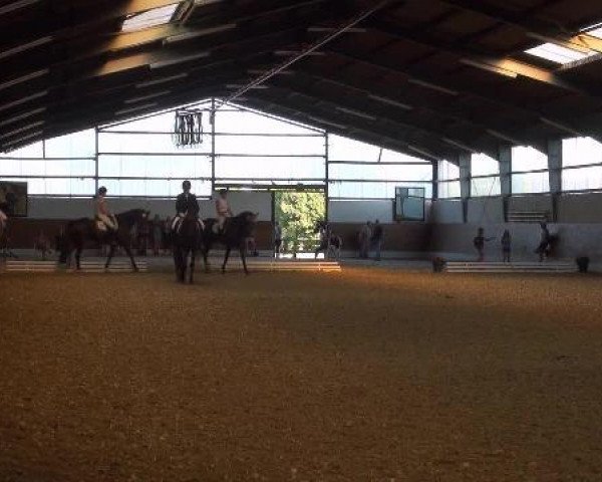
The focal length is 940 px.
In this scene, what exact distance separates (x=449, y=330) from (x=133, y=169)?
32.5 meters

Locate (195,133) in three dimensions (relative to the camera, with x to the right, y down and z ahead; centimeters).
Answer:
(-346, -352, 3062)

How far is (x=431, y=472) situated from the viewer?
491cm

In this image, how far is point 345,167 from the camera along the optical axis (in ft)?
144

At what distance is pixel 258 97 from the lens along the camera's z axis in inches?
1608

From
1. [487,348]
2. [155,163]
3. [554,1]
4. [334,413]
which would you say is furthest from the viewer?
[155,163]

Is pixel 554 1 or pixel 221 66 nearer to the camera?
pixel 554 1

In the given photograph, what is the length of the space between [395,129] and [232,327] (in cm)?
3111

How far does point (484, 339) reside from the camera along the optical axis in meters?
10.8

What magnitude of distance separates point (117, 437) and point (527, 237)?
31.8 m

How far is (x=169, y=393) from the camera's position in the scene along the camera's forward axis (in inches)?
281

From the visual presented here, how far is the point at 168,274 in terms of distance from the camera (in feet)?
79.6

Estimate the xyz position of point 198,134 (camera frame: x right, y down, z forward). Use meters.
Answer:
(-3.37, -3.50, 30.73)

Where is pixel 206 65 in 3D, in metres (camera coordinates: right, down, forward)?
(-2.97, -5.48, 29.34)

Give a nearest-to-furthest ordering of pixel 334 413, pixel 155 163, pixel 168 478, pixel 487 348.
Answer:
1. pixel 168 478
2. pixel 334 413
3. pixel 487 348
4. pixel 155 163

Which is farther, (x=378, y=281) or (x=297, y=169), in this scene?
(x=297, y=169)

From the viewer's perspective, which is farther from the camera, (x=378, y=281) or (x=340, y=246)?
(x=340, y=246)

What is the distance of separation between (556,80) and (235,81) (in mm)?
13789

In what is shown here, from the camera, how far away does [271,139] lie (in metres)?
43.2

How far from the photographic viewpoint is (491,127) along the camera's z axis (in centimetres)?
3547

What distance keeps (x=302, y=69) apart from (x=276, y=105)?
858 cm

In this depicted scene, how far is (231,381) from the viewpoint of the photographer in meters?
7.69

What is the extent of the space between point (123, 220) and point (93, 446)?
1959cm
